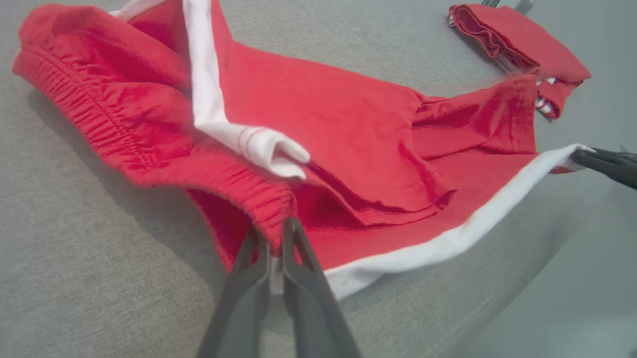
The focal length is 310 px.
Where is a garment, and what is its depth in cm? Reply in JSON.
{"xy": [396, 164], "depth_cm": 20.6}
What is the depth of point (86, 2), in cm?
23.4
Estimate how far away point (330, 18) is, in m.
0.312
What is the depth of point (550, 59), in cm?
35.4
